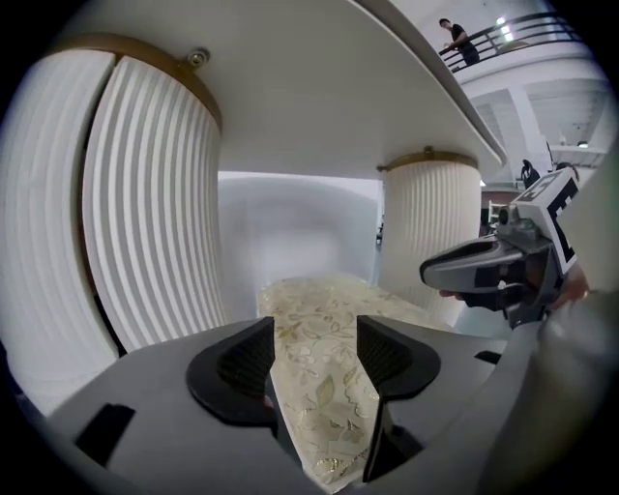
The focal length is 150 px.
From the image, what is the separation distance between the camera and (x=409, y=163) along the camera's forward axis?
282 mm

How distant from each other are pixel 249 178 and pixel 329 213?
35.1 cm

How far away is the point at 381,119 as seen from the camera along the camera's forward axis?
0.558 feet

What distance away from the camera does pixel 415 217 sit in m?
0.301

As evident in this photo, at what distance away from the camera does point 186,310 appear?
11.4cm

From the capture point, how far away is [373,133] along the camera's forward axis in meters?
0.215

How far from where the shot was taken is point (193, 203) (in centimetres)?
12.5

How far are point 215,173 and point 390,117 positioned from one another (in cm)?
27.0

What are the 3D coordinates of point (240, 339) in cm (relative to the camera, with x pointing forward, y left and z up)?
(5.6, 3.3, -4.4)

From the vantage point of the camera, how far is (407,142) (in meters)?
0.219

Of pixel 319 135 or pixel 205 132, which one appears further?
pixel 319 135

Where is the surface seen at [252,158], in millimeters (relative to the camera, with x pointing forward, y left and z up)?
(318, 149, 214)

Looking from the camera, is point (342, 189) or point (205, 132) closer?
point (205, 132)

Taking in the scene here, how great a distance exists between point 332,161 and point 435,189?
266 millimetres

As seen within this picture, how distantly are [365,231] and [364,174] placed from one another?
1.076 feet

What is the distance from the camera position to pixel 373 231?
2.427 ft

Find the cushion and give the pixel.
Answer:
(319, 301)

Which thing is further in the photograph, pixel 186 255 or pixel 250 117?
pixel 250 117
